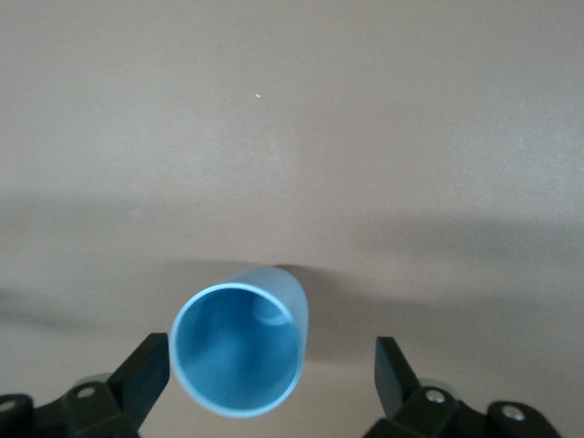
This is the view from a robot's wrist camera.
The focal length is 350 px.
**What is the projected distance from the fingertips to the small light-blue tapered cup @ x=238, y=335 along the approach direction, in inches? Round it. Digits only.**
4

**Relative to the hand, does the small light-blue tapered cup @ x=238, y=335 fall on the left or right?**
left

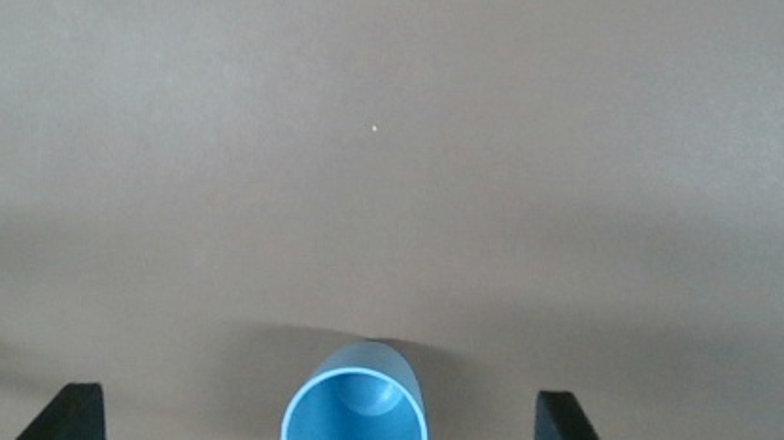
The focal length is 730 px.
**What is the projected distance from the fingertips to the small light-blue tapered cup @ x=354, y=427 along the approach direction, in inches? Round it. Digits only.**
12

